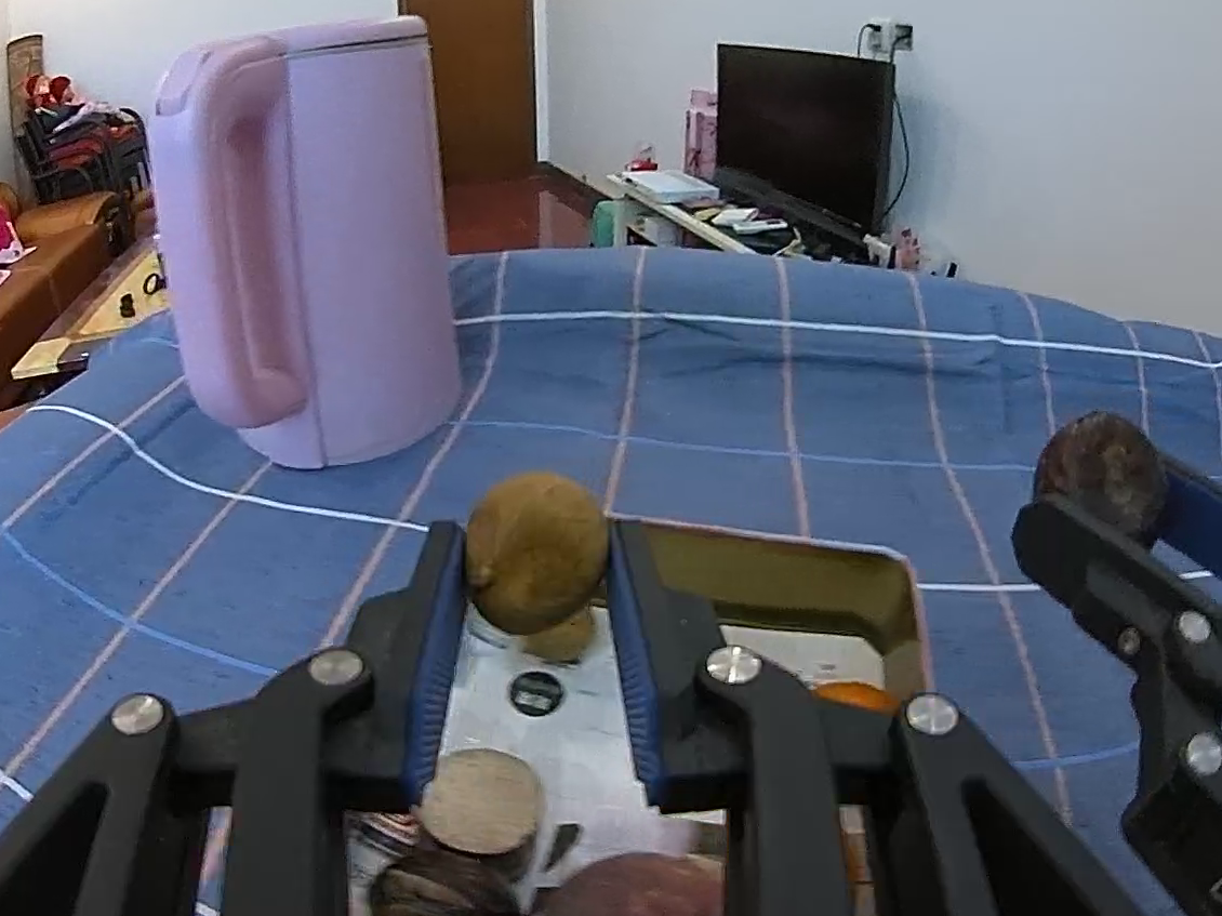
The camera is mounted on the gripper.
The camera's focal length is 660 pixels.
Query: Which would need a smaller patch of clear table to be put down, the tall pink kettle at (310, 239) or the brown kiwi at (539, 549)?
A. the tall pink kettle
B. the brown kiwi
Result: B. the brown kiwi
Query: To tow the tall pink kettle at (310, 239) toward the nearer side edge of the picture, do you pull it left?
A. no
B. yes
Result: B. yes
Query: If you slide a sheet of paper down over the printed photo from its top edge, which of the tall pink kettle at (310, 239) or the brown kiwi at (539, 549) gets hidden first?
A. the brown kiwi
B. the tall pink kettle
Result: B. the tall pink kettle
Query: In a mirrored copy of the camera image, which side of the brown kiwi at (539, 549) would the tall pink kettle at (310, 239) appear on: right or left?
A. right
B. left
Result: A. right
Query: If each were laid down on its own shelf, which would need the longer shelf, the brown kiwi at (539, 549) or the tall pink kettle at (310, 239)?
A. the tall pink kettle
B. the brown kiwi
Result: A. the tall pink kettle
